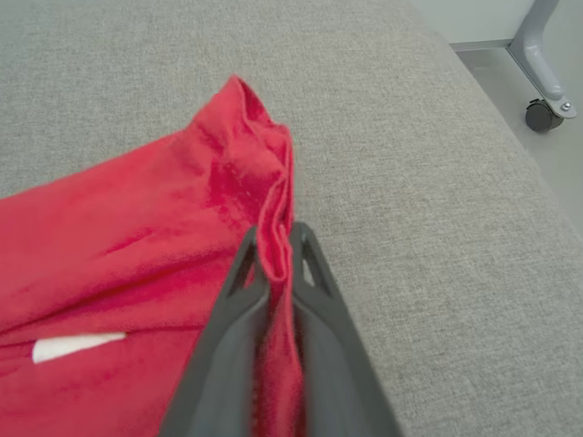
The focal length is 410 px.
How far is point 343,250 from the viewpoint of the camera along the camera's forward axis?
19.1 centimetres

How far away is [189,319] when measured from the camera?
148mm

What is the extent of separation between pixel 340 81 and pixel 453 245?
11.7cm

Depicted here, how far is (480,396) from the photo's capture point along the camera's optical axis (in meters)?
0.168

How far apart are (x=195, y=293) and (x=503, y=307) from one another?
13.6 cm

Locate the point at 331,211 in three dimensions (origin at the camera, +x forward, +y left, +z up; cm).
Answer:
(20.1, -2.0, 0.3)

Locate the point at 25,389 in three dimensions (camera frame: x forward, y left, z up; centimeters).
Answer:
(13.4, 9.2, -5.9)

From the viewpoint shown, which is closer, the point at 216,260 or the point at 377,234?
the point at 216,260

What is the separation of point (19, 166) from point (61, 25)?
0.397 feet

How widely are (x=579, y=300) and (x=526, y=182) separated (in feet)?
0.215

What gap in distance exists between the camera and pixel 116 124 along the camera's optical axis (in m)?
0.212

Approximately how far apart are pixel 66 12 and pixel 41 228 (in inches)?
7.36

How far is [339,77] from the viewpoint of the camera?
24.8cm

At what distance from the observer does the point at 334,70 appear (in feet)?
0.825

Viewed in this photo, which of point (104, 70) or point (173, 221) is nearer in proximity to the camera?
point (173, 221)

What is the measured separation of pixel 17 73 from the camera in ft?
0.735

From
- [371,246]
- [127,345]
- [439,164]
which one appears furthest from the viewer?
[439,164]

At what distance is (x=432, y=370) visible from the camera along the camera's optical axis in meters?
0.170

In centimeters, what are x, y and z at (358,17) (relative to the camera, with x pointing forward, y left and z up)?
(28.3, -4.7, 14.2)

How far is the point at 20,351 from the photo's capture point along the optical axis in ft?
0.470

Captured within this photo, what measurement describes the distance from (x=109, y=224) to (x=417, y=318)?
0.135 m

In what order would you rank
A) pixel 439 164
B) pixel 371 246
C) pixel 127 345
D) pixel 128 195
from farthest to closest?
pixel 439 164
pixel 371 246
pixel 128 195
pixel 127 345

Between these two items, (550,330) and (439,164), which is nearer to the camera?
(550,330)
